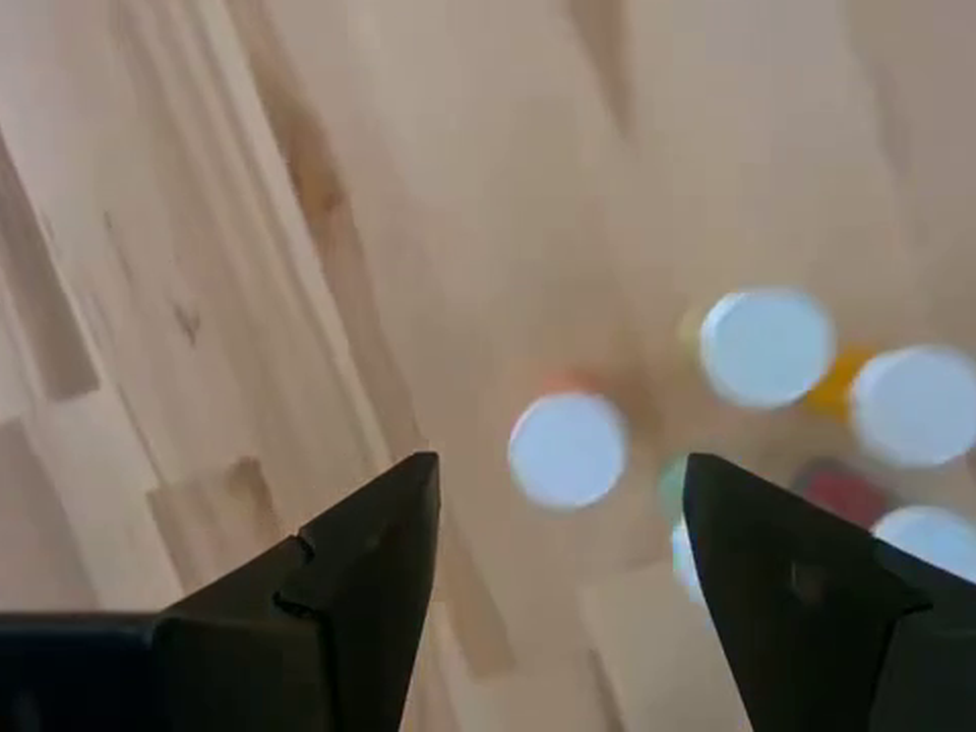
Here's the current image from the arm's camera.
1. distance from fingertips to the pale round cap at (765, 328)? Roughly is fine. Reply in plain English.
Around 7 centimeters, I'd say.
